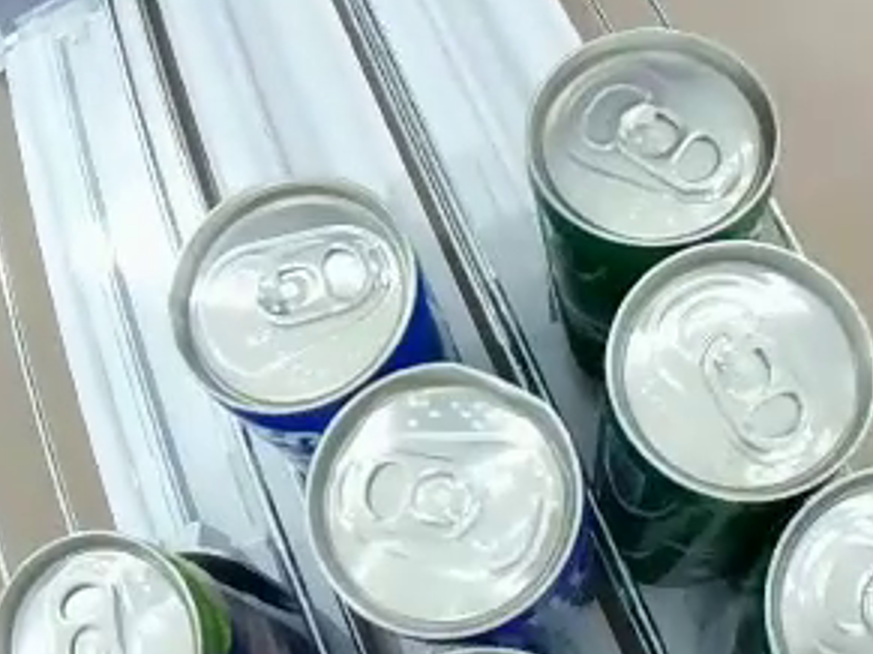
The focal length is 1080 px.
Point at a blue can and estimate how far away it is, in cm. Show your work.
Position in the image: (301, 301)
Opposite edges: (200, 374), (402, 234)
Apparent size = √((402 − 200)² + (374 − 234)²) = 246 px
Real size ≈ 4.9 cm
Depth = focal length × real size / apparent size = 1080 × 4.9 / 246 = 21.5 cm
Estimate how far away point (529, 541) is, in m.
0.19
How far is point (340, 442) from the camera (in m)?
0.20
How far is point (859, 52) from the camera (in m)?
0.37
